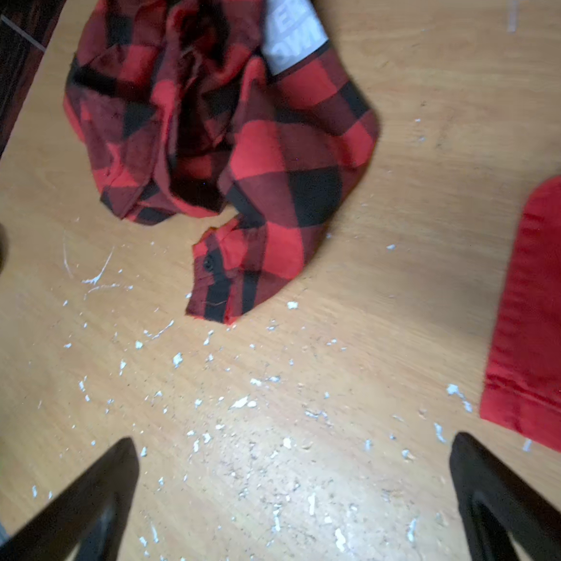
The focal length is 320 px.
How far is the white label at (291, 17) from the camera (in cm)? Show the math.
True span: about 4.3 cm
Endpoints: (264, 31), (312, 7)
Apparent span = sqrt((312 - 264)^2 + (31 - 7)^2) = 54 px
Depth = focal length * true span / apparent span = 320 * 4.3 / 54 = 25.5 cm
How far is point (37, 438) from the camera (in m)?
0.337
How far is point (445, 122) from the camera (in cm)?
22.6
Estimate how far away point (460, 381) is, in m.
0.192
